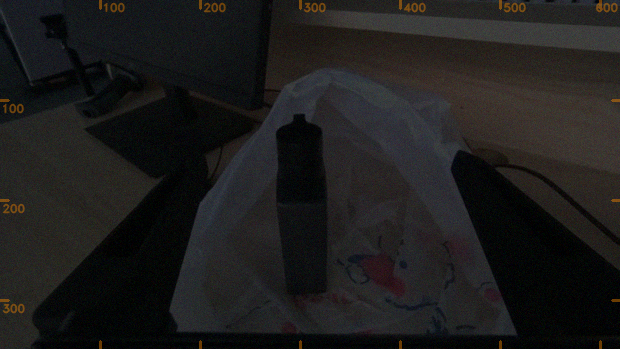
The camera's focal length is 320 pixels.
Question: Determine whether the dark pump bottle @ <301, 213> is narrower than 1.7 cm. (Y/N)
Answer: N.

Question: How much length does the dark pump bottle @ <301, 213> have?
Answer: 14.1 cm.

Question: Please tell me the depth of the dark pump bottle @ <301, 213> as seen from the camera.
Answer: 20.6 cm.

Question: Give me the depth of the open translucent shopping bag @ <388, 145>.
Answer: 28.4 cm.

